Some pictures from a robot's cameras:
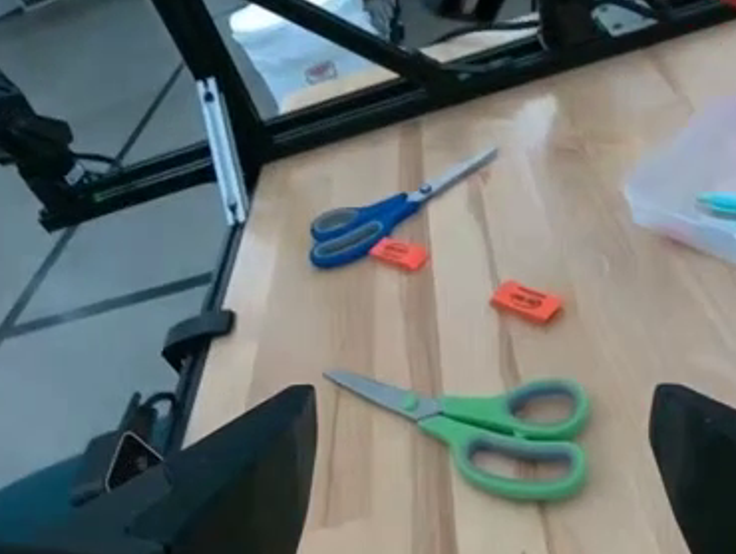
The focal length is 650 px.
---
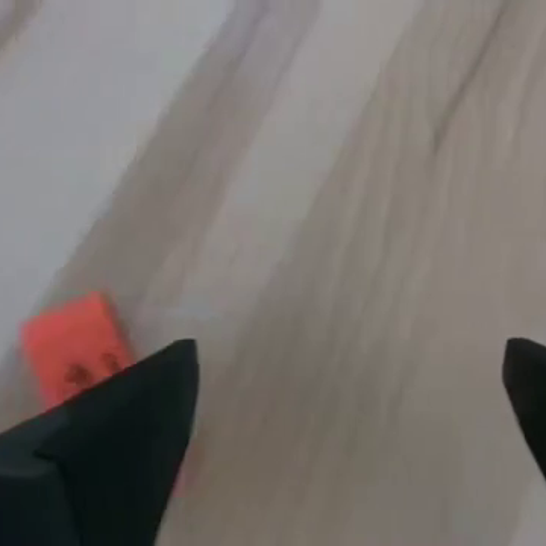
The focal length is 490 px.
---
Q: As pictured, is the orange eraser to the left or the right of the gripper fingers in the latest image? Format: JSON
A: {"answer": "left"}
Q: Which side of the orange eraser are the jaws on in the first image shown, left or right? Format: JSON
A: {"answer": "left"}
